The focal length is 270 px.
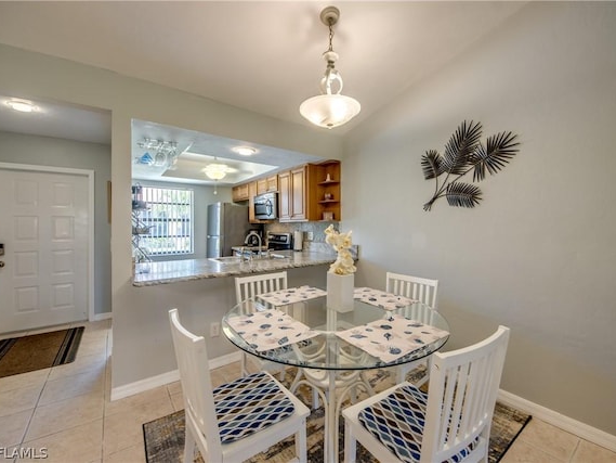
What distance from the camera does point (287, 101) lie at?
8.68 feet

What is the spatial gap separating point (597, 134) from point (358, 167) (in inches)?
81.1

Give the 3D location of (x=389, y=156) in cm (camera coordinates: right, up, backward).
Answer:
(90, 82, -292)

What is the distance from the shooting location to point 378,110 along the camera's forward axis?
9.91 ft

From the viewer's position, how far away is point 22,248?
3.32 metres

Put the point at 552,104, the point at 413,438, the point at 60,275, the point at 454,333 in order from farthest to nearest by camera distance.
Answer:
1. the point at 60,275
2. the point at 454,333
3. the point at 552,104
4. the point at 413,438

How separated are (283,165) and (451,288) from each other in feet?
8.67

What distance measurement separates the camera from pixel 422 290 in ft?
7.27

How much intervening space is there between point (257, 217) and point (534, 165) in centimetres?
393

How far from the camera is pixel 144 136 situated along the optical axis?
2.55 metres

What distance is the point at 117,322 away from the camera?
2.14m

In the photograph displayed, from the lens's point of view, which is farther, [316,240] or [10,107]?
[316,240]

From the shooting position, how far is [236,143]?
2787 mm

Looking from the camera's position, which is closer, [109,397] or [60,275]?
[109,397]

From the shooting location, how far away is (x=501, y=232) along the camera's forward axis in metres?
2.07

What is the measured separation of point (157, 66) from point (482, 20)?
250 cm

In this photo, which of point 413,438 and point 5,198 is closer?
point 413,438

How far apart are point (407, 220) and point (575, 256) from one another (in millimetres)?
1298

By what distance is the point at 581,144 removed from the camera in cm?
170

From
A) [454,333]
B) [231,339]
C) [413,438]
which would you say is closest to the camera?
[413,438]

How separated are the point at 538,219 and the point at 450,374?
1.67 metres

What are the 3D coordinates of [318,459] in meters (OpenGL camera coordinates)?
(0.07, -1.30, -1.53)

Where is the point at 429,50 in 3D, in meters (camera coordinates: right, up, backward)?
(1.03, 1.53, -2.23)
